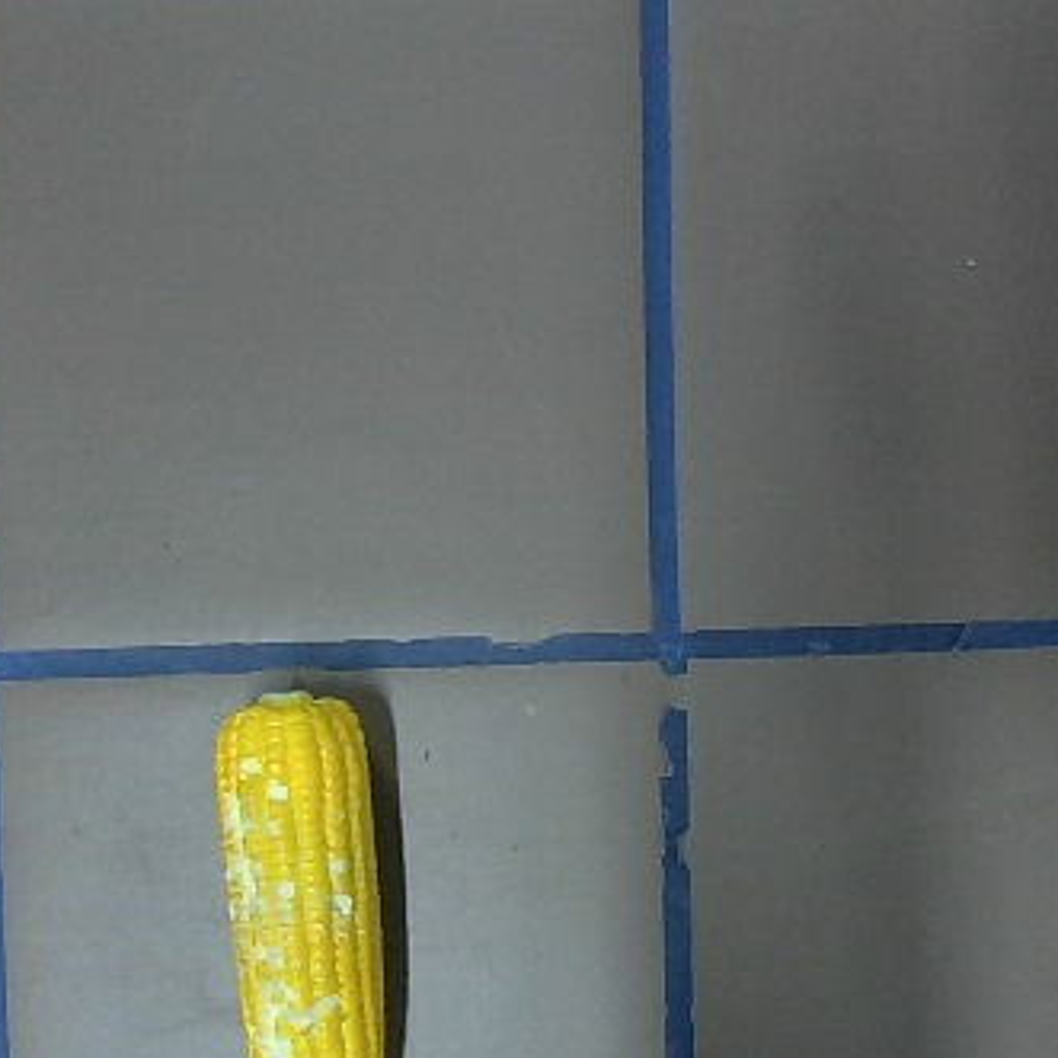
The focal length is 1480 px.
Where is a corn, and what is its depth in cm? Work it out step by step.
Location: (289, 752)
Endpoints: (238, 971), (382, 959)
Span in the image = sqrt((382 - 238)^2 + (971 - 959)^2) = 144 px
Actual span ≈ 4.6 cm
Depth = focal length * actual span / span in the image = 1480 * 4.6 / 144 = 47.3 cm
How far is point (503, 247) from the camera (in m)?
0.514
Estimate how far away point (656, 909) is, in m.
0.530
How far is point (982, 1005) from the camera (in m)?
0.537
